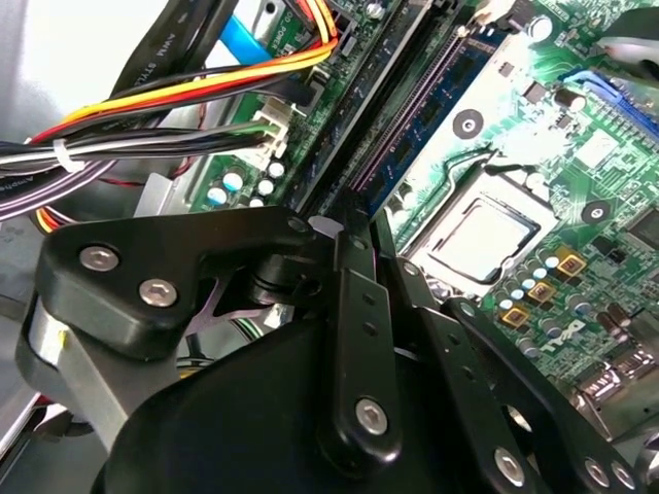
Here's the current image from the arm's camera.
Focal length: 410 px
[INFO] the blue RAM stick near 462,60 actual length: 0.068 metres
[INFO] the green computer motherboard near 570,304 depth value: 0.205 metres
